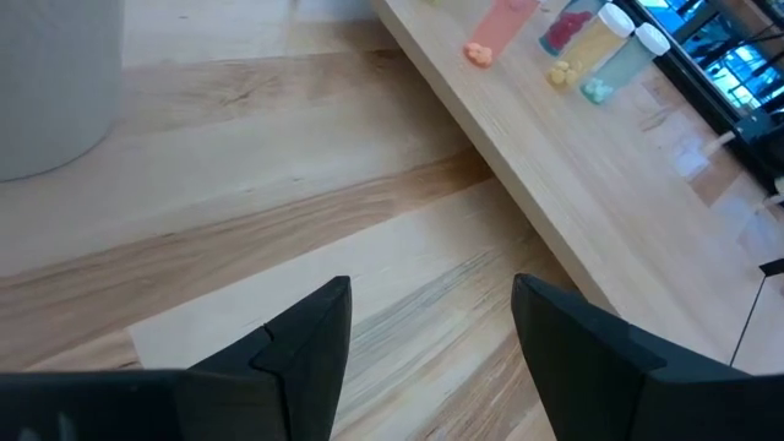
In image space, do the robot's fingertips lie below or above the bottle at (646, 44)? below
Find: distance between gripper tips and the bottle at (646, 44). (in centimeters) 29 cm
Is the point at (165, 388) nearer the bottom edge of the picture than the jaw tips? yes
